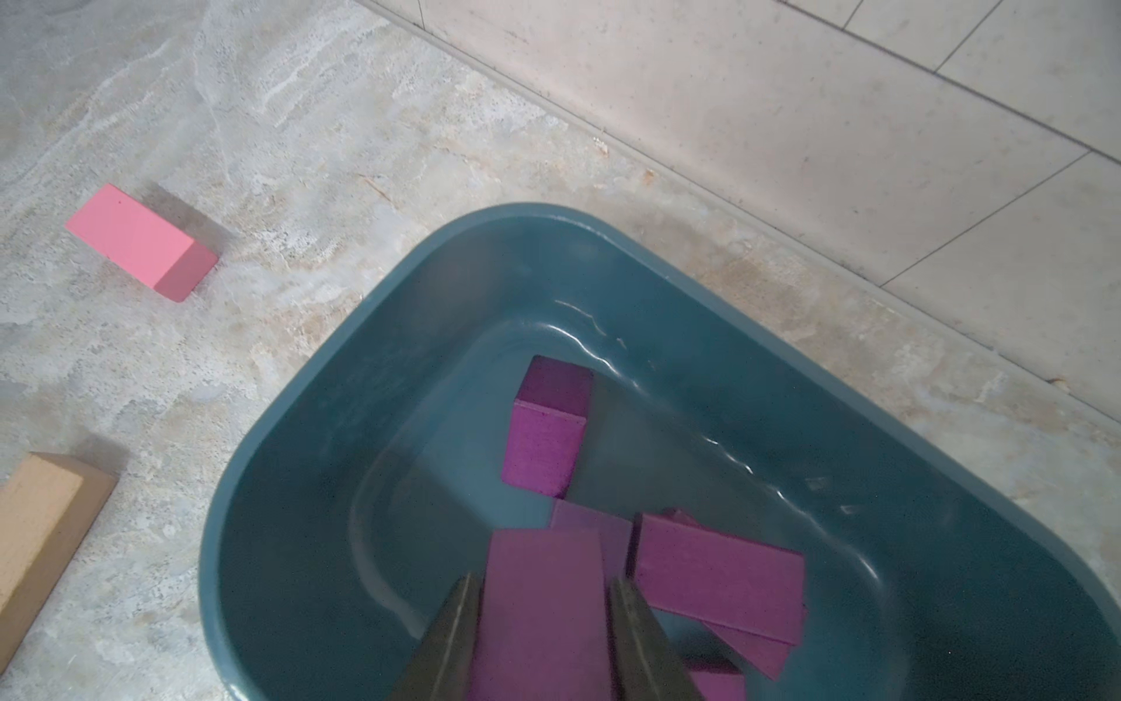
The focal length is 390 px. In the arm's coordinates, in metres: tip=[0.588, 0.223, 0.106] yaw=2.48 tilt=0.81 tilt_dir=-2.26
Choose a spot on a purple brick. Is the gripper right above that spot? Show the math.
Purple brick: pixel (543, 631)
Where the gripper would land: (551, 585)
Offset right in the picture ≈ -0.002 m
Offset up in the picture ≈ -0.004 m
Picture right, in the arm's axes = (cos(yaw), sin(yaw)) = (cos(2.48), sin(2.48)) = (-0.789, 0.614)
Picture up, in the arm's axes = (-sin(yaw), cos(yaw)) = (-0.614, -0.789)
Move = offset right * picture right + offset up * picture up = -0.002 * (-0.789, 0.614) + (-0.004) * (-0.614, -0.789) = (0.004, 0.002) m
New position = tip + move = (0.588, 0.223) + (0.004, 0.002) = (0.592, 0.225) m
Distance to move = sqrt(0.004^2 + 0.002^2) = 0.004 m
Lined up (within 0.02 m)? 0.004 < 0.02, so yes
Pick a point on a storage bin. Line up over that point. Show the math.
Storage bin: pixel (339, 394)
Where the gripper would land: (551, 585)
Offset right in the picture ≈ -0.071 m
Offset up in the picture ≈ 0.051 m
Picture right, in the arm's axes = (cos(yaw), sin(yaw)) = (cos(2.48), sin(2.48)) = (-0.789, 0.614)
Picture up, in the arm's axes = (-sin(yaw), cos(yaw)) = (-0.614, -0.789)
Move = offset right * picture right + offset up * picture up = -0.071 * (-0.789, 0.614) + 0.051 * (-0.614, -0.789) = (0.025, -0.084) m
New position = tip + move = (0.588, 0.223) + (0.025, -0.084) = (0.613, 0.139) m
Distance to move = sqrt(0.025^2 + (-0.084)^2) = 0.088 m
Lined up before moving (within 0.02 m)? 0.088 >= 0.02, so no
